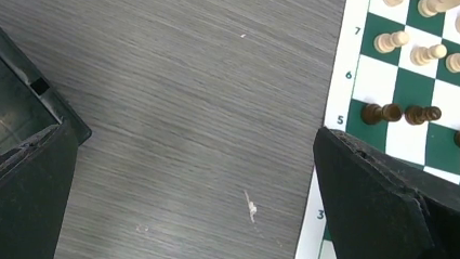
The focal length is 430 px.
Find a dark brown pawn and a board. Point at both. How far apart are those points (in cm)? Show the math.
Dark brown pawn: pixel (375, 113), depth ≈ 32.2 cm
Board: pixel (368, 75), depth ≈ 33.9 cm
Gap across the image ≈ 2.9 cm
Depth gap = 33.9 - 32.2 = 1.7 cm
Straight-line distance = sqrt(gap across the image^2 + depth gap^2) = sqrt(2.9^2 + 1.7^2) = 3.4 cm
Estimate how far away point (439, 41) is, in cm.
35.9
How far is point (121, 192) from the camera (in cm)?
28.6
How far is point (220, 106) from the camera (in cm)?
30.9
